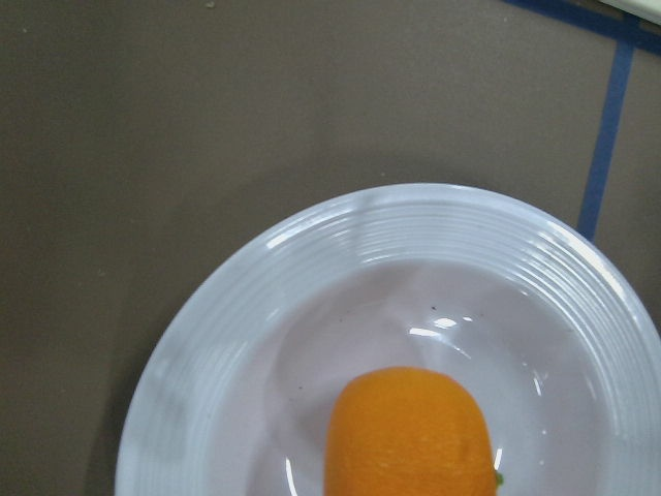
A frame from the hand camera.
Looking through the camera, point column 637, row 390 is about 20.0 cm away.
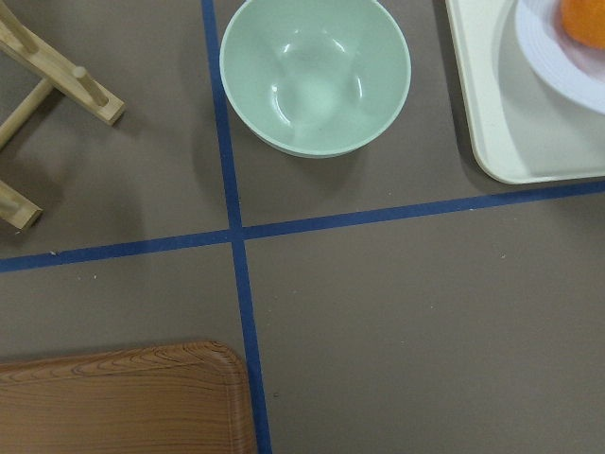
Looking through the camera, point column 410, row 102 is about 36.7 cm away.
